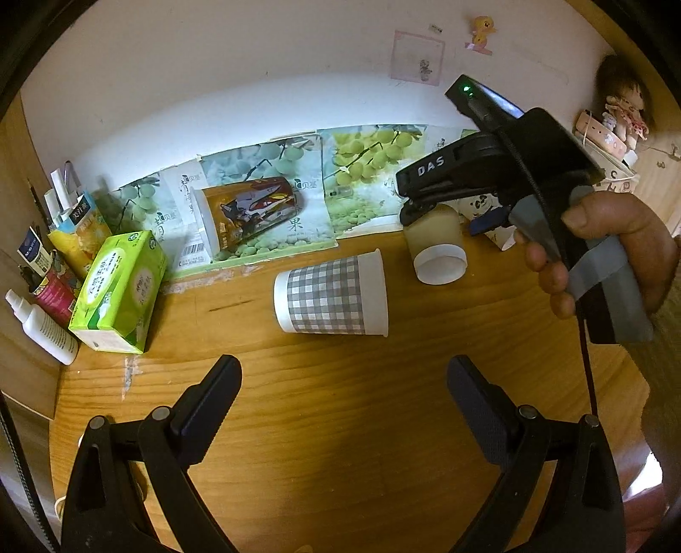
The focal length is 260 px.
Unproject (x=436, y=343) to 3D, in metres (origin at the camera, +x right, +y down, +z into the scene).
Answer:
(0.086, 0.054, 0.223)

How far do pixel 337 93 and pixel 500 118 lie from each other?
8.21 inches

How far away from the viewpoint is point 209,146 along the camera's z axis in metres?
0.26

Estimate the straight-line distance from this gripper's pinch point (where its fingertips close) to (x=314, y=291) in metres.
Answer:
0.07

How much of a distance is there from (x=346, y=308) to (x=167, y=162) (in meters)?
0.29

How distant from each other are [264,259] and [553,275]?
0.27 m

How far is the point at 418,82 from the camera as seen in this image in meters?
0.25

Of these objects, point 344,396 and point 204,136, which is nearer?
point 344,396

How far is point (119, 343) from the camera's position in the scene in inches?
7.29

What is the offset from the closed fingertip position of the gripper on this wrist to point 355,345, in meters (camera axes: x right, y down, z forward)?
(0.013, 0.018, 0.093)

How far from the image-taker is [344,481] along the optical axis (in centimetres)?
15.3

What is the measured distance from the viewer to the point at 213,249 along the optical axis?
0.25 metres

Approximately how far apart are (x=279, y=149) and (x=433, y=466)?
1.196 feet

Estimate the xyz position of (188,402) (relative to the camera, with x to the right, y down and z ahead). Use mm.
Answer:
(-53, 41, 73)

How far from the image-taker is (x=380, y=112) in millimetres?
279

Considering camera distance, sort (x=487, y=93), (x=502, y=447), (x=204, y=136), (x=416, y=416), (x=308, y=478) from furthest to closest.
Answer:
1. (x=204, y=136)
2. (x=416, y=416)
3. (x=308, y=478)
4. (x=487, y=93)
5. (x=502, y=447)

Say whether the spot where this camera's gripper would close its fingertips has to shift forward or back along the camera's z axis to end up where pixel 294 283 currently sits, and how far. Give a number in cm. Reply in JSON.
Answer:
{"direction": "forward", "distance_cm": 6.7}

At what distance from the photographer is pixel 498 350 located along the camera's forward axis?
0.21m

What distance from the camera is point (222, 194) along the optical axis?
24.5 centimetres

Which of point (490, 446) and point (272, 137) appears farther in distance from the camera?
point (272, 137)

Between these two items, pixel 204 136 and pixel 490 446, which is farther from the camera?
pixel 204 136

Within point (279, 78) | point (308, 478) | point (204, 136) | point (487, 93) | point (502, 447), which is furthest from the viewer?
point (204, 136)

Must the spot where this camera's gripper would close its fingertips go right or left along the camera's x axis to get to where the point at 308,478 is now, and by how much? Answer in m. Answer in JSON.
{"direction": "left", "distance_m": 0.024}

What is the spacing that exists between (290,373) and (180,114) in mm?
310

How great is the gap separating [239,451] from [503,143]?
27.9 centimetres

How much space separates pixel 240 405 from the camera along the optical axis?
0.620 feet

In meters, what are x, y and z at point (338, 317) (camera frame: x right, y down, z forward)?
(-0.002, 0.023, 0.183)
